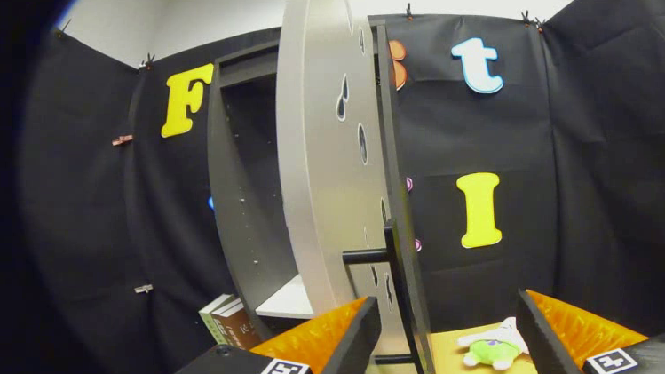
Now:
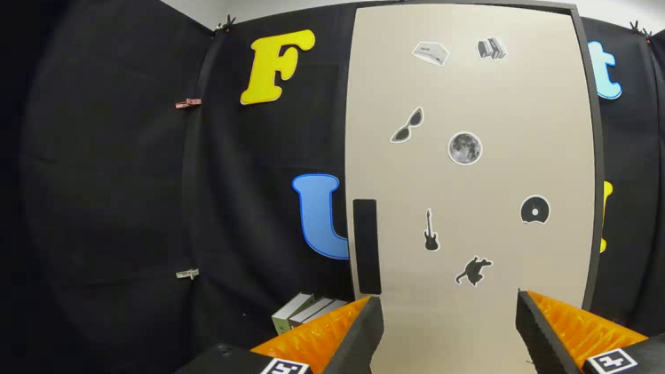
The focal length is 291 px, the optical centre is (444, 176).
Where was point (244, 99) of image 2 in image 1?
[164, 133]
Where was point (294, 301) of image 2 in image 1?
[213, 303]
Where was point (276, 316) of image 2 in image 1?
[202, 316]
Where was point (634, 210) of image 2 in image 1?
[531, 198]
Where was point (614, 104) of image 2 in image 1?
[495, 97]
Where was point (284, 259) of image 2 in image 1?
[215, 272]
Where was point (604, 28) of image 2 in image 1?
[489, 23]
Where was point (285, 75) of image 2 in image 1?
[194, 108]
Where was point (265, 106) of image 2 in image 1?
[180, 137]
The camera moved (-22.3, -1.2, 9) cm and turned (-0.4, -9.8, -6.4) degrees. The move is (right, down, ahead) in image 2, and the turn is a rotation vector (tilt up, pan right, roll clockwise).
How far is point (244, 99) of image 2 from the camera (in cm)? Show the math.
In image 1: (164, 133)
Lens distortion: too large to triangulate
Depth by eye ≈ 77.9 cm
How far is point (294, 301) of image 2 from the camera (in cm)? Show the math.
In image 1: (213, 303)
Lens distortion: too large to triangulate
Depth by eye ≈ 57.9 cm
